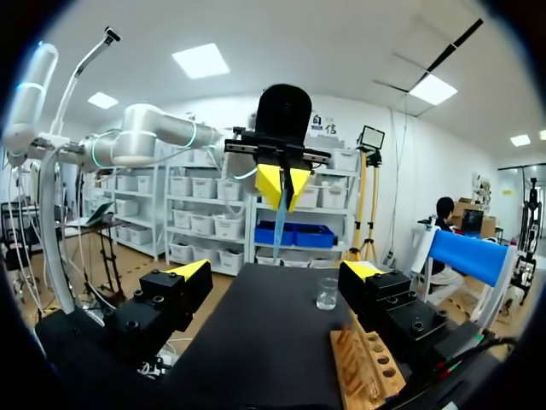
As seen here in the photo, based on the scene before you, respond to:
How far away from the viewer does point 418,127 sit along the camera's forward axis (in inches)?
87.68

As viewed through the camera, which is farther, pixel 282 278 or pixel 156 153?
pixel 156 153

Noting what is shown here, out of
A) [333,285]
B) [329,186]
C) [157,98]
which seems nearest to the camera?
[333,285]

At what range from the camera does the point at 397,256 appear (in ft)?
7.39

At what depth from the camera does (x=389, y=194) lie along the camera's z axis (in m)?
2.29

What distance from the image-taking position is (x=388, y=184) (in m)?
2.29

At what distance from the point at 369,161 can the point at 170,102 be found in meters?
3.49

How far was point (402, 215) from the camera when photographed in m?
2.26

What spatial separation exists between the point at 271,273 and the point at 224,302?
0.901 feet

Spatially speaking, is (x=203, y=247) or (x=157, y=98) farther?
(x=157, y=98)

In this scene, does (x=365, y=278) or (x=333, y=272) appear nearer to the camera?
(x=365, y=278)

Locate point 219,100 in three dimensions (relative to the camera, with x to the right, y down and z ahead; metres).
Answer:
(-0.926, -1.613, 2.523)

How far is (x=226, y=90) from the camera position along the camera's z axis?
241.9cm

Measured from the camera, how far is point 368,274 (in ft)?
0.24

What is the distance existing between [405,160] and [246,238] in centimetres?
261.1

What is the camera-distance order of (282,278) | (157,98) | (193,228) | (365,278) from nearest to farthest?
(365,278) < (282,278) < (193,228) < (157,98)

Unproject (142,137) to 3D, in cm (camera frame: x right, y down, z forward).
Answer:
(-36.8, -17.0, 37.0)

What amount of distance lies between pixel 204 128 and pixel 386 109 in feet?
9.62

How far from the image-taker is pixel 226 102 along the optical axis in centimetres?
251.3

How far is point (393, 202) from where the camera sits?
2.28 m

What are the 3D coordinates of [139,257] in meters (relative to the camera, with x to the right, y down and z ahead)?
(-2.051, 0.872, 2.018)

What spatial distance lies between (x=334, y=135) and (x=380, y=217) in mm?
1353

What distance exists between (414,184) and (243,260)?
2764mm
